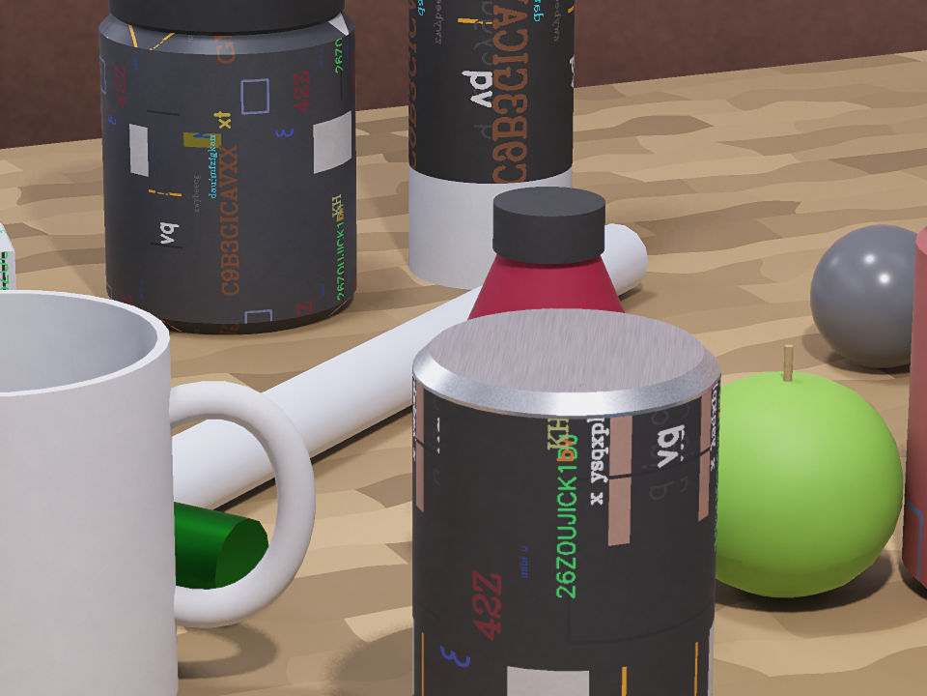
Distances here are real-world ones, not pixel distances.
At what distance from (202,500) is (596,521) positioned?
0.775 ft

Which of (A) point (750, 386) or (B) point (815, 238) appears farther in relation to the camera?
(B) point (815, 238)

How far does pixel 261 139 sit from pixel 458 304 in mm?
92

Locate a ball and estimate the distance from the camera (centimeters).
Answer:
[867,296], 114.2 centimeters

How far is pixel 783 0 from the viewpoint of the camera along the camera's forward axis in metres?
4.071

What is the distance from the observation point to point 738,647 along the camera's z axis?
3.077 ft

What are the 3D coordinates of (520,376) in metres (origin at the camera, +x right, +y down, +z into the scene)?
(0.013, 0.007, 0.809)

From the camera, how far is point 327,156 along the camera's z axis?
3.919ft

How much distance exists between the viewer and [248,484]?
3.401ft

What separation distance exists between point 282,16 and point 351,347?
11.5 cm

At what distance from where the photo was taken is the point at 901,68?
5.218 ft

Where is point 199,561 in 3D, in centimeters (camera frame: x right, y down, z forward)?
(-7.2, 5.8, 94.9)

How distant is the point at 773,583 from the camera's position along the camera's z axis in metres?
0.952

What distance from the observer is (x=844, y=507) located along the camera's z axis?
94.1 cm

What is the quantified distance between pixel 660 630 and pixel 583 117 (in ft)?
2.299

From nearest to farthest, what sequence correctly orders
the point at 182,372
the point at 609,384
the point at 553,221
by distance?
the point at 609,384 < the point at 553,221 < the point at 182,372

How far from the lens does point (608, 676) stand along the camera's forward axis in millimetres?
816

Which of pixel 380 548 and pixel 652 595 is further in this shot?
pixel 380 548
